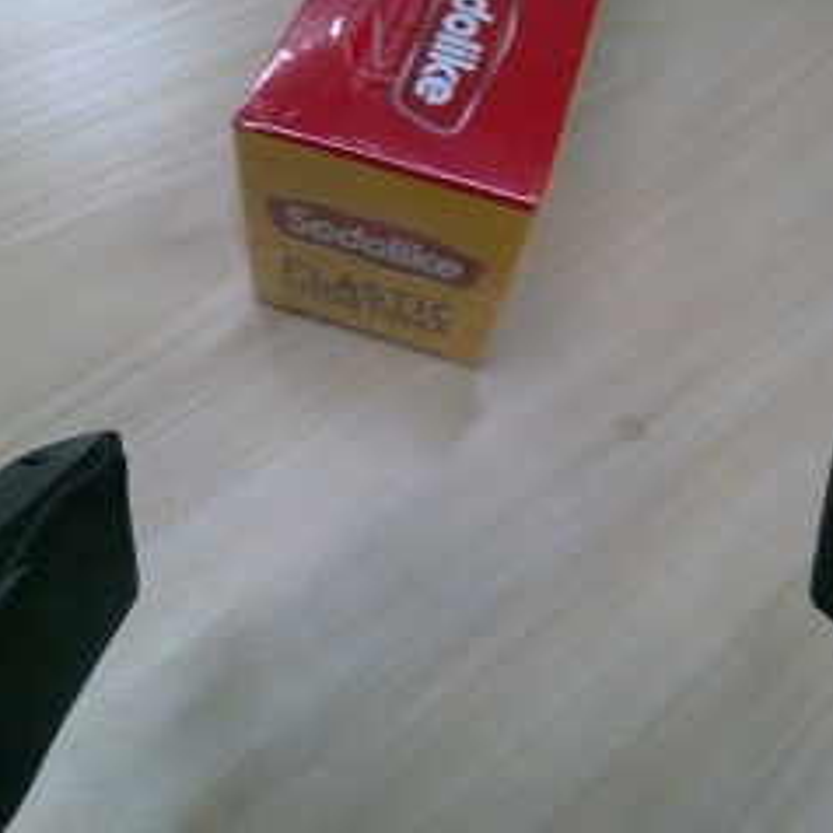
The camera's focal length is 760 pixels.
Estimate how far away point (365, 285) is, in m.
0.15
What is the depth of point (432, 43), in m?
0.14
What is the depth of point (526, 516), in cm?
15.1
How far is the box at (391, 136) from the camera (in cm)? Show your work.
True size ≈ 5.1 cm
Opposite edges: (254, 94), (545, 183)
Size in the image = √((545 − 254)² + (183 − 94)²) = 304 px
Depth = focal length × true size ÷ size in the image = 760 × 5.1 ÷ 304 = 12.7 cm
